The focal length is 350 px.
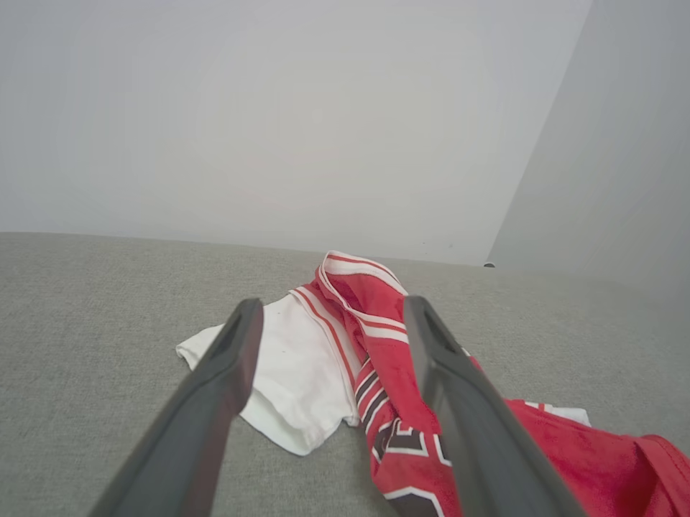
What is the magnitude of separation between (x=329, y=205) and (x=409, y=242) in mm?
181

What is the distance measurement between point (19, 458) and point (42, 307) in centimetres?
14.7

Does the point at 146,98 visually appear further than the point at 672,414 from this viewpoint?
Yes

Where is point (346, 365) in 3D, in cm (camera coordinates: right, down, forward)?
(0.0, 8.2, 27.5)

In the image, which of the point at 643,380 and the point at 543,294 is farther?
the point at 543,294

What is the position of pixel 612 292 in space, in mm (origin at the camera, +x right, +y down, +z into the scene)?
(367, 47, 490)

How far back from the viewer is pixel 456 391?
7.2cm

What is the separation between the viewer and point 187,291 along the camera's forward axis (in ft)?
1.101

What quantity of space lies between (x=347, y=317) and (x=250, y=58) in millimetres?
406

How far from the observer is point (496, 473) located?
58 mm

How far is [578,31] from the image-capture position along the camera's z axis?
22.29 inches

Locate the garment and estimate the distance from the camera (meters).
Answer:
(396, 360), 0.236 meters

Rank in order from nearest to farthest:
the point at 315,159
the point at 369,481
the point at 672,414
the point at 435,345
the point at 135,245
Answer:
1. the point at 435,345
2. the point at 369,481
3. the point at 672,414
4. the point at 135,245
5. the point at 315,159

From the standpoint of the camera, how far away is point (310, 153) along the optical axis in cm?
57.4

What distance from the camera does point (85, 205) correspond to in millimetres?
543

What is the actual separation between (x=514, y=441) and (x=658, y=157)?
0.957m

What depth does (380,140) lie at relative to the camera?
0.587 metres

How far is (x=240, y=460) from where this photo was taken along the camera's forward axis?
20.7 centimetres
